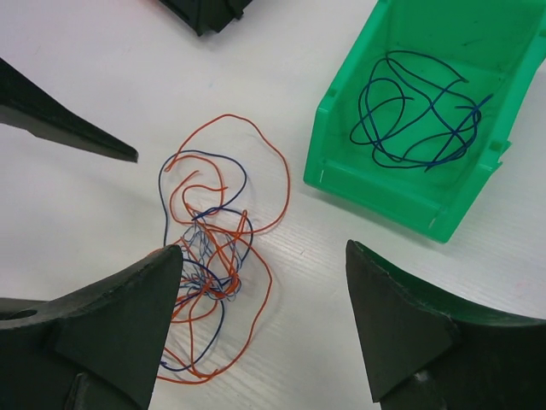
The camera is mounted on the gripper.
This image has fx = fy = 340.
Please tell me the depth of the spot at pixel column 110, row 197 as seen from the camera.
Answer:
The distance from the camera to the spot at pixel column 110, row 197 is 361 mm.
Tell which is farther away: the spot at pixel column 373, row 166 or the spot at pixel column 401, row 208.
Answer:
Of the spot at pixel column 373, row 166 and the spot at pixel column 401, row 208, the one sitting further away is the spot at pixel column 373, row 166.
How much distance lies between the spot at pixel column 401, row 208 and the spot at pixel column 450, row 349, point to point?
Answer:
The spot at pixel column 450, row 349 lies at a distance from the spot at pixel column 401, row 208 of about 199 mm.
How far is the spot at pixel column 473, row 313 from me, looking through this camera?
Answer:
Looking through the camera, the spot at pixel column 473, row 313 is about 73 mm away.
